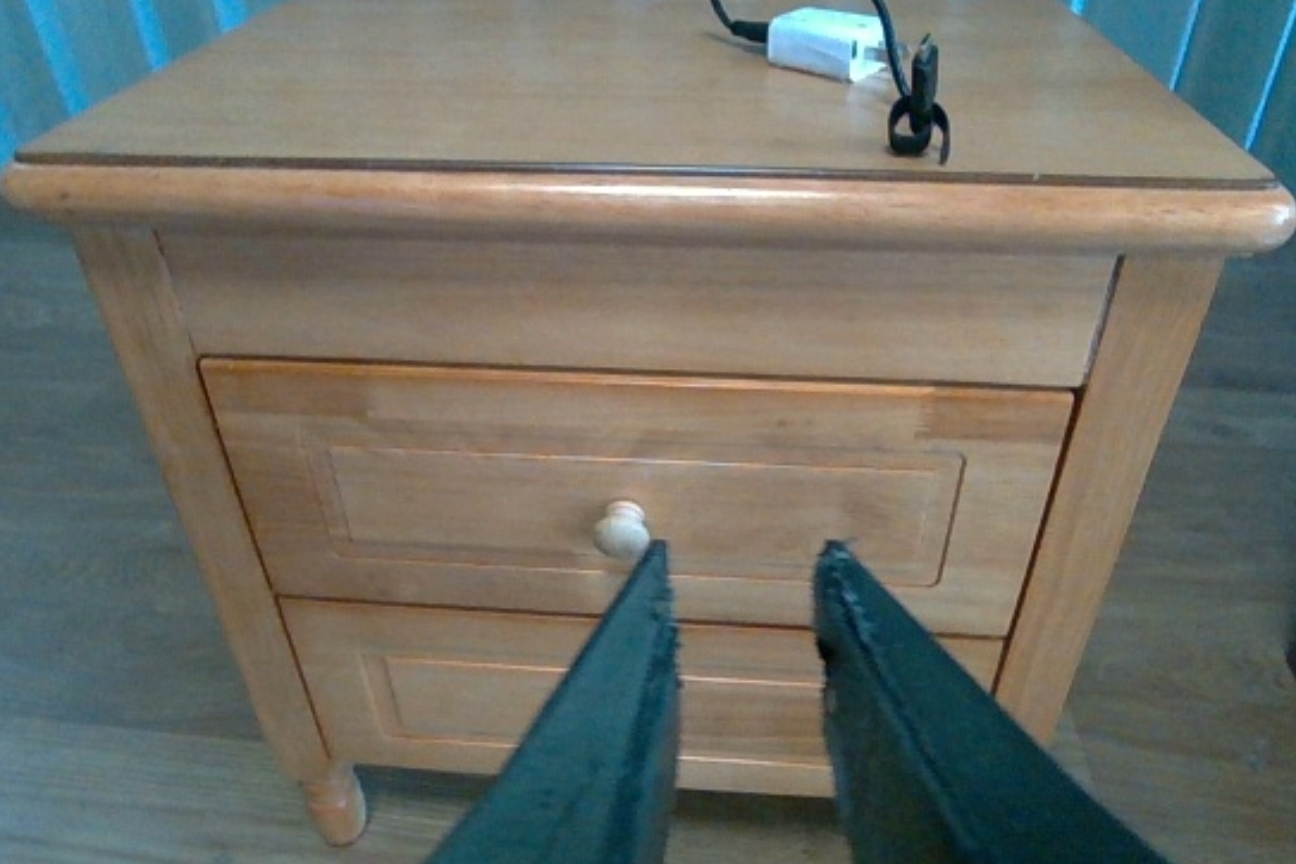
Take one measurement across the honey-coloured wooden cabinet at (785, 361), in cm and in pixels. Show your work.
Real size ≈ 44.6 cm
Opposite edges: (147, 426), (1204, 319)
Size in the image = √((1204 - 147)² + (426 - 319)²) = 1062 px
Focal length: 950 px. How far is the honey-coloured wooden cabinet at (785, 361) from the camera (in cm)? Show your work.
Depth = focal length · real size / size in the image = 950 · 44.6 / 1062 = 39.9 cm
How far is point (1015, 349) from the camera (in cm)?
37.0
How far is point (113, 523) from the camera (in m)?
0.913
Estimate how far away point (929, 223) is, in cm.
32.9
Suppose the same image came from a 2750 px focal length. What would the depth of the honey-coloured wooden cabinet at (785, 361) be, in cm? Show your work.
Depth = focal length · real size / size in the image = 2750 · 44.6 / 1062 = 115.5 cm
